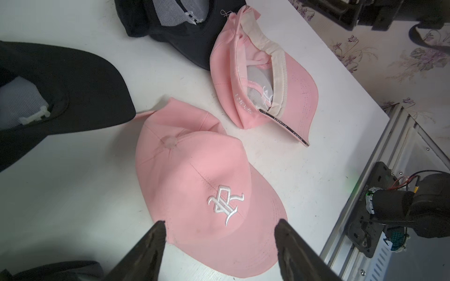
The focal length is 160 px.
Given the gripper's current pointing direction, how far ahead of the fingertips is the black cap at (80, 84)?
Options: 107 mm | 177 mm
177 mm
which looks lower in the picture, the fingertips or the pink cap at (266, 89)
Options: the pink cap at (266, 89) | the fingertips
the fingertips
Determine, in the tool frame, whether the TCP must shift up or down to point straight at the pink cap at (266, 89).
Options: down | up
up
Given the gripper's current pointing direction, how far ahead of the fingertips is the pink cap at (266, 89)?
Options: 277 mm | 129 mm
277 mm
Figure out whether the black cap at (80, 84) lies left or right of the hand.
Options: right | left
left
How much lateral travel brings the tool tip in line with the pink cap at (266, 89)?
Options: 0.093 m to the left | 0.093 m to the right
0.093 m to the right
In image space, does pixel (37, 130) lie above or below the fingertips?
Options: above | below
above
